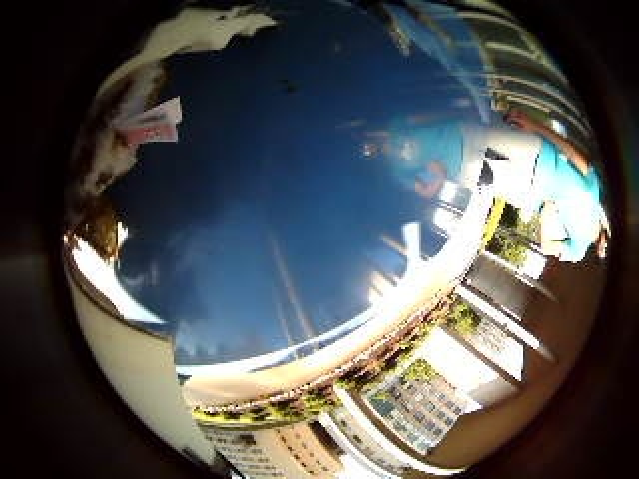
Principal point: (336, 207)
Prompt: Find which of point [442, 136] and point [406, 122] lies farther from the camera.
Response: I'd go with point [442, 136].

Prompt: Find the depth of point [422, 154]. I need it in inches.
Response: It's 4.7 inches away.

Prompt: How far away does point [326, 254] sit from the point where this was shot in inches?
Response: Maybe 4.1 inches.

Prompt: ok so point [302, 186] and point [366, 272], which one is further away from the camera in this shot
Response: Point [366, 272], I'd say.

